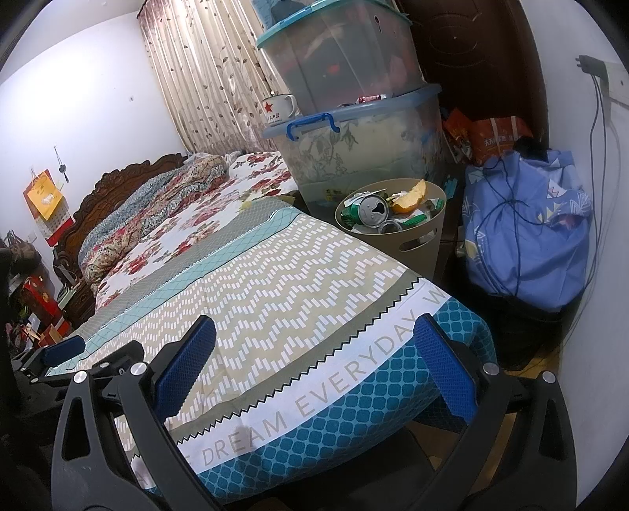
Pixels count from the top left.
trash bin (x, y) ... column 416, row 248
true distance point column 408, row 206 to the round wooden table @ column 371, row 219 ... Not in view.
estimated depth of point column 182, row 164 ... 221.5 centimetres.
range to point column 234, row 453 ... 15.0 centimetres.
